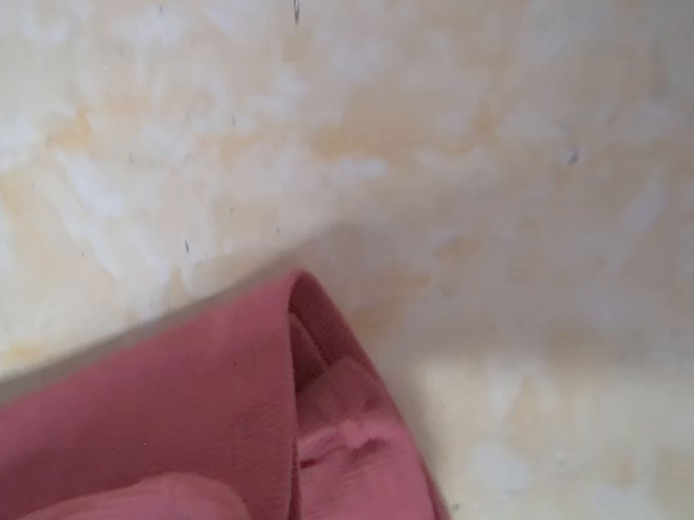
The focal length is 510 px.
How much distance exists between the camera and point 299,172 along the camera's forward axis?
0.158 metres

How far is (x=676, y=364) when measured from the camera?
6.39 inches

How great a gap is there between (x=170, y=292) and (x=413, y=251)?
7.6 centimetres

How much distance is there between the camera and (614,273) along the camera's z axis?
0.531 feet

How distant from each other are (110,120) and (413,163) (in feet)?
0.317

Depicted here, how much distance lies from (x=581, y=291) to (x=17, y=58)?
0.189 metres

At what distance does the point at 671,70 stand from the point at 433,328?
0.091 metres

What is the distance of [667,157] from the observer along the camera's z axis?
16.3 cm

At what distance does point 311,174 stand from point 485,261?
56 millimetres

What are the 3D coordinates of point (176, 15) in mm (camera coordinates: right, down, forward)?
(-55, -73, 157)

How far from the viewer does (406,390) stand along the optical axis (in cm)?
15.9

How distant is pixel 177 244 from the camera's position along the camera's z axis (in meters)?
0.156

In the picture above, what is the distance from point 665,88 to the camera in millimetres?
163

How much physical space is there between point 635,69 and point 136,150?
0.146 meters

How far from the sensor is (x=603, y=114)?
6.37 inches

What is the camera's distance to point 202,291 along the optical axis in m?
0.156

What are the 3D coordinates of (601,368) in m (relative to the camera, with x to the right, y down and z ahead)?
(0.070, 0.030, 0.161)

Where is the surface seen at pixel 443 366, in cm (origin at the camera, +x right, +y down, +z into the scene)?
(2.7, 3.0, 15.9)
